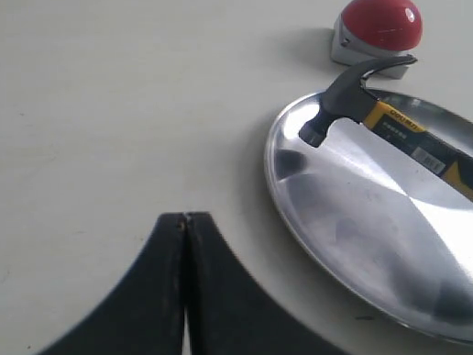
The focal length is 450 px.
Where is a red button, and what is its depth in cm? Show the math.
Position in the image: (382, 17)
Opposite edges: (347, 6), (421, 31)
Apparent span = sqrt((421 - 347)^2 + (31 - 6)^2) = 78 px
Real span ≈ 8.6 cm
Depth = focal length * real span / apparent span = 450 * 8.6 / 78 = 49.6 cm
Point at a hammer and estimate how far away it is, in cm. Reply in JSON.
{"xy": [346, 99], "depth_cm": 34.4}
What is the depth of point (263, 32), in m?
0.57
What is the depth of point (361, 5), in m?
0.52
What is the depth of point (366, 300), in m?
0.30
